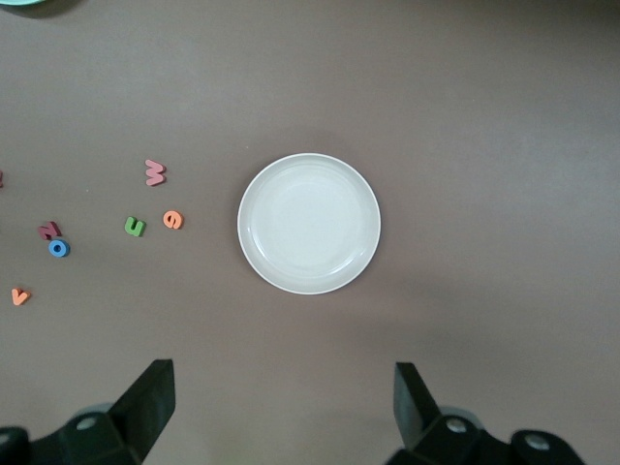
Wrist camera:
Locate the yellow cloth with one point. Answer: not in this picture
From this vantage point, how far off is the empty beige plate? Roughly is fine. Spell it out. Answer: fifty-four centimetres
